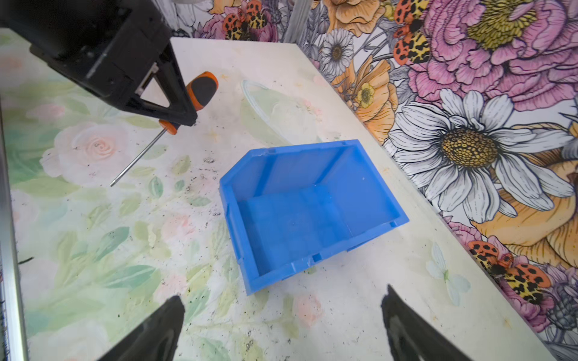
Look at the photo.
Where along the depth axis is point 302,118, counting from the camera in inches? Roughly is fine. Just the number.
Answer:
20
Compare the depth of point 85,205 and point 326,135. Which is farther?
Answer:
point 326,135
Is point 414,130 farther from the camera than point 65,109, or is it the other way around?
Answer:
point 414,130
